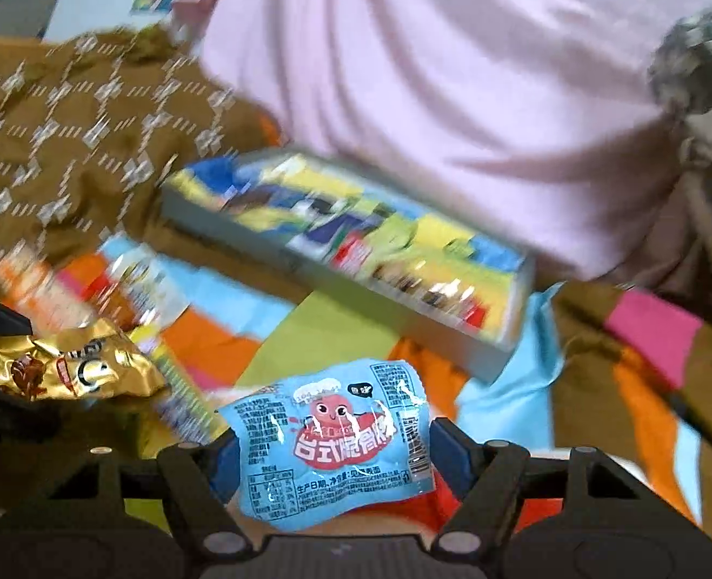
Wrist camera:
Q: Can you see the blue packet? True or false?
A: True.
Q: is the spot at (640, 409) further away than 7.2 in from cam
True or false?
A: True.
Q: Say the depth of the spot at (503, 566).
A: 1.8 in.
